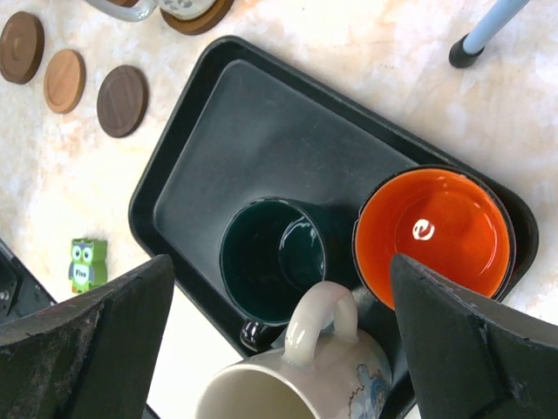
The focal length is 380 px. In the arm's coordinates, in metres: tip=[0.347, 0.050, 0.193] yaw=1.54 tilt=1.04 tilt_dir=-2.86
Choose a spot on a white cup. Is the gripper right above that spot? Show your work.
White cup: at (320, 379)
Where the gripper would land: (353, 257)
Gap right in the image ~ -0.010 m
Gap up in the image ~ -0.064 m
Image right, in the arm's axes = (cos(yaw), sin(yaw)) = (cos(1.54), sin(1.54)) = (0.031, 1.000)
Image up, in the arm's axes = (-sin(yaw), cos(yaw)) = (-1.000, 0.031)
Move = gap right * image right + gap up * image up = -0.010 * (0.031, 1.000) + (-0.064) * (-1.000, 0.031) = (0.064, -0.012) m
Goal = tip + move = (0.347, 0.050) + (0.064, -0.012) = (0.411, 0.038) m
Distance to move = sqrt(0.064**2 + (-0.012)**2) = 0.065 m
Lined up (within 0.02 m)? 0.065 >= 0.02, so no
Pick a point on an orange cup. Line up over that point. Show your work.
Orange cup: at (433, 217)
Where the gripper would land: (353, 257)
Gap right in the image ~ 0.037 m
Gap up in the image ~ 0.028 m
Image right, in the arm's axes = (cos(yaw), sin(yaw)) = (cos(1.54), sin(1.54)) = (0.031, 1.000)
Image up, in the arm's axes = (-sin(yaw), cos(yaw)) = (-1.000, 0.031)
Move = gap right * image right + gap up * image up = 0.037 * (0.031, 1.000) + 0.028 * (-1.000, 0.031) = (-0.027, 0.038) m
Goal = tip + move = (0.347, 0.050) + (-0.027, 0.038) = (0.320, 0.088) m
Distance to move = sqrt((-0.027)**2 + 0.038**2) = 0.047 m
Lined up to begin with (within 0.02 m)? 0.047 >= 0.02, so no
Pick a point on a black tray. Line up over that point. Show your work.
Black tray: at (268, 135)
Where the gripper would land: (353, 257)
Gap right in the image ~ -0.112 m
Gap up in the image ~ 0.113 m
Image right, in the arm's axes = (cos(yaw), sin(yaw)) = (cos(1.54), sin(1.54)) = (0.031, 1.000)
Image up, in the arm's axes = (-sin(yaw), cos(yaw)) = (-1.000, 0.031)
Move = gap right * image right + gap up * image up = -0.112 * (0.031, 1.000) + 0.113 * (-1.000, 0.031) = (-0.116, -0.108) m
Goal = tip + move = (0.347, 0.050) + (-0.116, -0.108) = (0.231, -0.058) m
Distance to move = sqrt((-0.116)**2 + (-0.108)**2) = 0.158 m
Lined up to begin with (within 0.02 m)? 0.158 >= 0.02, so no
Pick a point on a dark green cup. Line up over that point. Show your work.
Dark green cup: at (284, 252)
Where the gripper would land: (353, 257)
Gap right in the image ~ -0.090 m
Gap up in the image ~ 0.001 m
Image right, in the arm's axes = (cos(yaw), sin(yaw)) = (cos(1.54), sin(1.54)) = (0.031, 1.000)
Image up, in the arm's axes = (-sin(yaw), cos(yaw)) = (-1.000, 0.031)
Move = gap right * image right + gap up * image up = -0.090 * (0.031, 1.000) + 0.001 * (-1.000, 0.031) = (-0.004, -0.090) m
Goal = tip + move = (0.347, 0.050) + (-0.004, -0.090) = (0.343, -0.040) m
Distance to move = sqrt((-0.004)**2 + (-0.090)**2) = 0.090 m
Lined up to begin with (within 0.02 m)? 0.090 >= 0.02, so no
